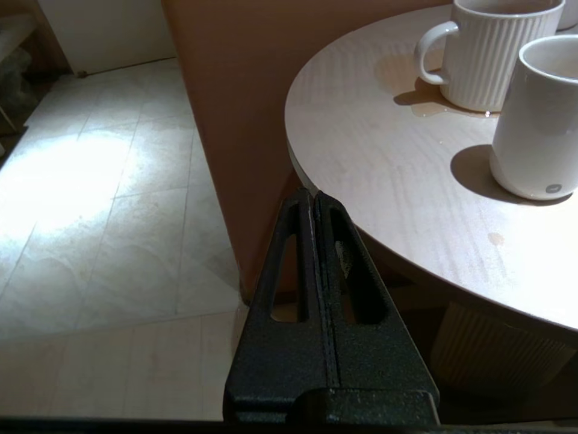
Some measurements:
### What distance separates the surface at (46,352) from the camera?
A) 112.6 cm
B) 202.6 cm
A) 112.6 cm

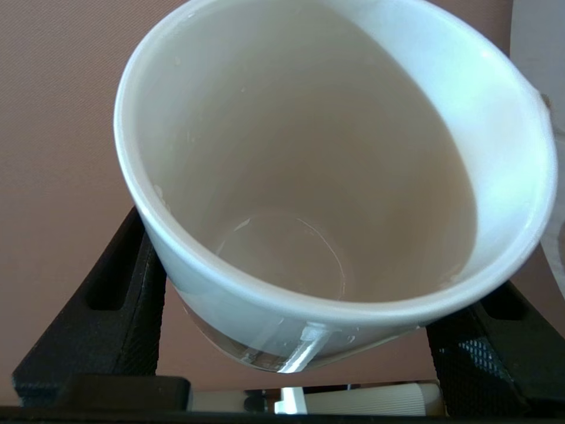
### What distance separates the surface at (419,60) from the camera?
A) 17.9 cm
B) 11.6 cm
B) 11.6 cm

